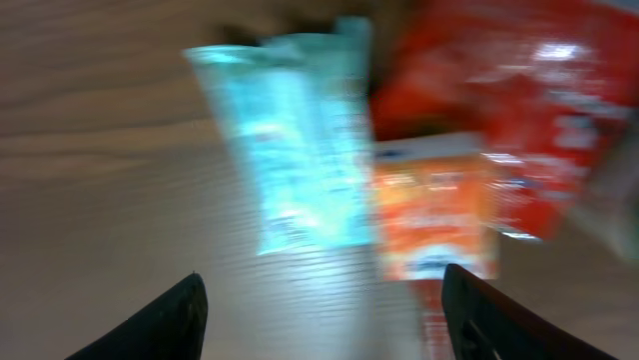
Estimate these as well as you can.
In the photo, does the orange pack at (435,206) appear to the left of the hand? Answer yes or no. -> No
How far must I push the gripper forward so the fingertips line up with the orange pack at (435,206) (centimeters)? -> 5.1 centimeters from the fingertips.
